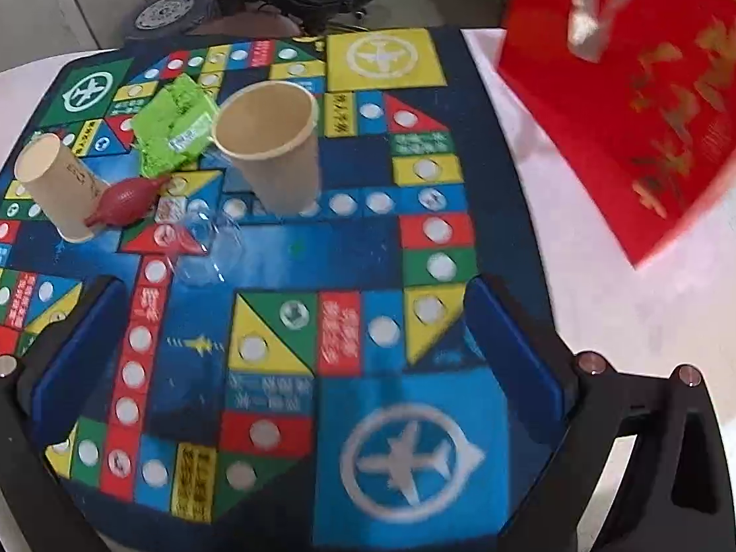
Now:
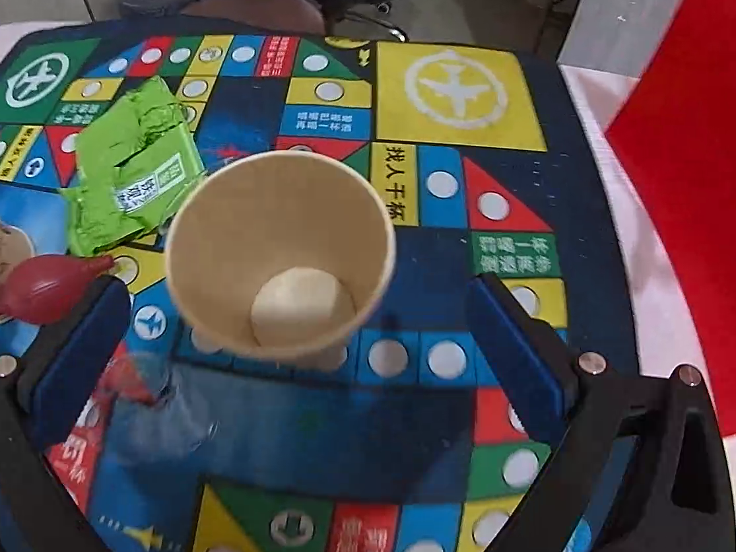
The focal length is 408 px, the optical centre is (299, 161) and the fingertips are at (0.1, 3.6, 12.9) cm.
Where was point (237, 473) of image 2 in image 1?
[256, 284]
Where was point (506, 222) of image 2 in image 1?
[414, 126]
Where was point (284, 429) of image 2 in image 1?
[282, 253]
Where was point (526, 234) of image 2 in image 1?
[428, 131]
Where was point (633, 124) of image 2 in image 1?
[508, 56]
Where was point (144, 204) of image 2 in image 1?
[187, 144]
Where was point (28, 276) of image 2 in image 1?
[116, 191]
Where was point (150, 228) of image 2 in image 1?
[192, 158]
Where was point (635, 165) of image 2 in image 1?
[520, 85]
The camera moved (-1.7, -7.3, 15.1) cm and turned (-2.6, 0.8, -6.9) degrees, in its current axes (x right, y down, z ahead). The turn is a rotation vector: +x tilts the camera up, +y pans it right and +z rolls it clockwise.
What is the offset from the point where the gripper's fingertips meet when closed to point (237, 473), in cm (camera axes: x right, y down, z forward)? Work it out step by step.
Match in image 1: (256, 284)
Lens distortion: too large to triangulate
Depth by eye: about 14.8 cm
Right of the camera: about -2.9 cm
Down from the camera: about 14.6 cm
From the fingertips = (right, down, depth) - fingertips = (-2.9, 14.6, 14.8) - (0.1, 3.6, 12.9) = (-3.0, 11.0, 1.9) cm
Would the fingertips close on that exact spot? no
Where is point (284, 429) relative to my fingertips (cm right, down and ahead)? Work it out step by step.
Match in image 1: (282, 253)
Lens distortion: too large to triangulate
Depth by eye: about 16.2 cm
Right of the camera: about -0.7 cm
Down from the camera: about 12.6 cm
From the fingertips = (right, down, depth) - fingertips = (-0.7, 12.6, 16.2) - (0.1, 3.6, 12.9) = (-0.8, 9.0, 3.3) cm
Would the fingertips close on that exact spot? no
